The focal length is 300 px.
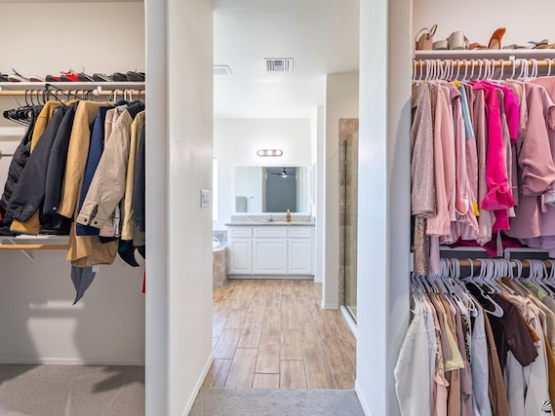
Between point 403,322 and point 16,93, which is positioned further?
point 16,93

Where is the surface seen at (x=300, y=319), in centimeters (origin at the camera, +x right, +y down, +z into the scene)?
(24, 117, 317)

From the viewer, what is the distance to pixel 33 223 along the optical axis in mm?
1540

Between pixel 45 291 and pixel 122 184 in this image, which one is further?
pixel 45 291

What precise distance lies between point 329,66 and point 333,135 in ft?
2.42

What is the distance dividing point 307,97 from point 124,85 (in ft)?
8.74

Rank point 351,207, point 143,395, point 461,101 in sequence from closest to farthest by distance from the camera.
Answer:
point 461,101 < point 143,395 < point 351,207

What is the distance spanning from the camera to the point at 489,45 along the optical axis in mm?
1531

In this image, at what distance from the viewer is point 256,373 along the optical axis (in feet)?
6.97

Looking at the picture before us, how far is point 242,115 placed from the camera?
4937mm

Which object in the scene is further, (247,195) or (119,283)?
(247,195)

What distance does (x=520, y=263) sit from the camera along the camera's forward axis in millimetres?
1453

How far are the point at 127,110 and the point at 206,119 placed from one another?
1.95ft

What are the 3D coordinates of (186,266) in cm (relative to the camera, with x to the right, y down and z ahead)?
(-50, 32, 167)

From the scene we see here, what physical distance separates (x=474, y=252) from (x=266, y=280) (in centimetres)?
347

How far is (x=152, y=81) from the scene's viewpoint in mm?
1382

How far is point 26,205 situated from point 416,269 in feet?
6.26

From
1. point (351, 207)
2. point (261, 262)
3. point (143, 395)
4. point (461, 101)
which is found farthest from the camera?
point (261, 262)

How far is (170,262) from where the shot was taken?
142 centimetres

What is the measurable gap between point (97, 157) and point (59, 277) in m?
1.25

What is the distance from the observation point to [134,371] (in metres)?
2.14

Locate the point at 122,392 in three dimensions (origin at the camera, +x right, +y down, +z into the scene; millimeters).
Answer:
(-997, 1184, 1928)

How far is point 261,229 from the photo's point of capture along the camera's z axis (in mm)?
4756
